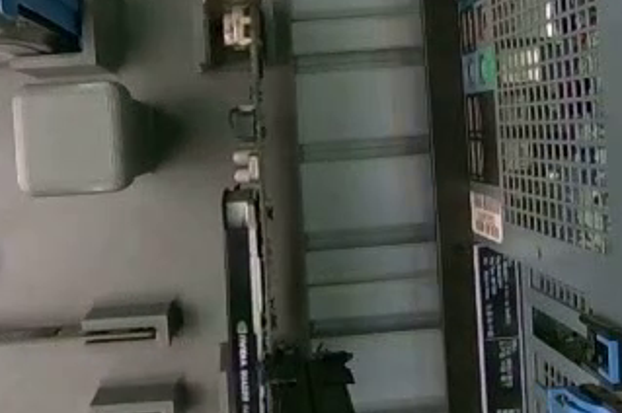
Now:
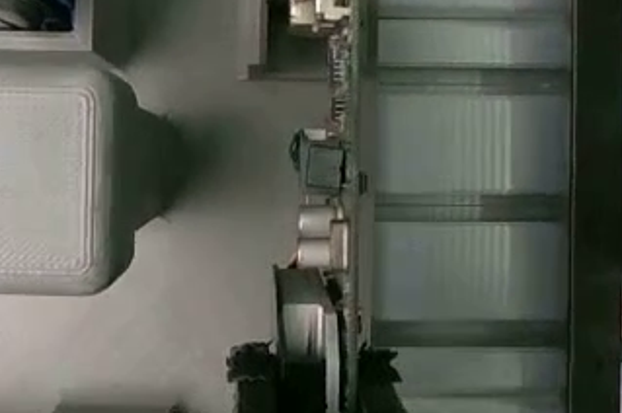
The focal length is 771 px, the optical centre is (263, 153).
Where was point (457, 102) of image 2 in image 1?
[351, 75]
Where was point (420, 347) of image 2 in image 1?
[332, 249]
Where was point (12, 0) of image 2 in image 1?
[42, 36]
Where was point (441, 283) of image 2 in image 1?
[351, 203]
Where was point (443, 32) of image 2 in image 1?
[337, 27]
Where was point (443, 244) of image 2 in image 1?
[350, 175]
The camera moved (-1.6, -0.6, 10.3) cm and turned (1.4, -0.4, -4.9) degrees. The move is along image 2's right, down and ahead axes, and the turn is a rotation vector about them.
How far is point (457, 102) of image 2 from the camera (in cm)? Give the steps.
Same point in image 1: (351, 75)
Lens distortion: small
Corrected for the turn = (351, 75) rotated by (-1.4, 0.4, 4.9) degrees = (362, 102)
Shift in x = 362 - 457 = -95 px
Pixels from centre = 362 - 263 = 99 px
Depth = (focal length × move right - pixels from centre × move ahead) / shift = (771 × (-1.6) - 99 × 10.3) / (-95) = (-1233.6 - 1019.7) / (-95) = -2253.3 / (-95) = 23.7 cm
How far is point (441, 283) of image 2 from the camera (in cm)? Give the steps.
Same point in image 1: (351, 203)
Lens distortion: small
Corrected for the turn = (351, 203) rotated by (-1.4, 0.4, 4.9) degrees = (351, 230)
Shift in x = 351 - 441 = -90 px
Pixels from centre = 351 - 263 = 88 px
Depth = (focal length × move right - pixels from centre × move ahead) / shift = (771 × (-1.6) - 88 × 10.3) / (-90) = (-1233.6 - 906.4) / (-90) = -2140 / (-90) = 23.8 cm
